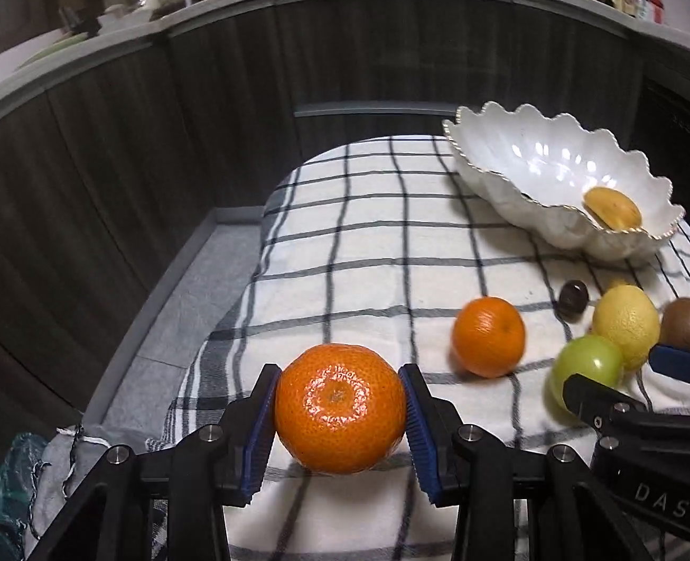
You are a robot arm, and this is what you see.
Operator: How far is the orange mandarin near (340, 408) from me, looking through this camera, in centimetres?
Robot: Roughly 8.9 centimetres from the viewpoint.
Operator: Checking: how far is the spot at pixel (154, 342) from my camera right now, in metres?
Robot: 0.814 metres from the camera.
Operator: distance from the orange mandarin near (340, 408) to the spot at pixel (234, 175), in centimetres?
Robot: 106.3 centimetres or so.
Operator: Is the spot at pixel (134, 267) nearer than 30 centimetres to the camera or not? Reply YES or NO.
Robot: NO.
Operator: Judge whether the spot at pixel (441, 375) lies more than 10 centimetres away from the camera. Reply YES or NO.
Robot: YES.
